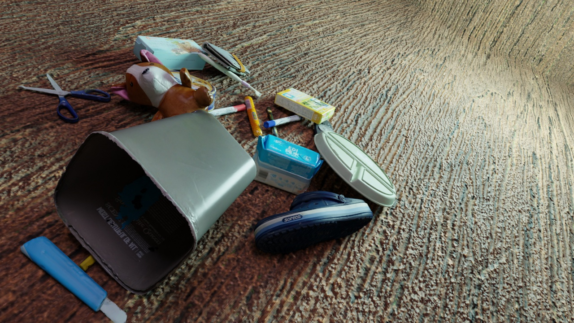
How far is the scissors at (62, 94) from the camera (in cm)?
84.0
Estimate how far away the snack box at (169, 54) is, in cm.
104.3
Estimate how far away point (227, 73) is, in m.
1.056
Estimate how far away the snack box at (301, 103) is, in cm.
108.5
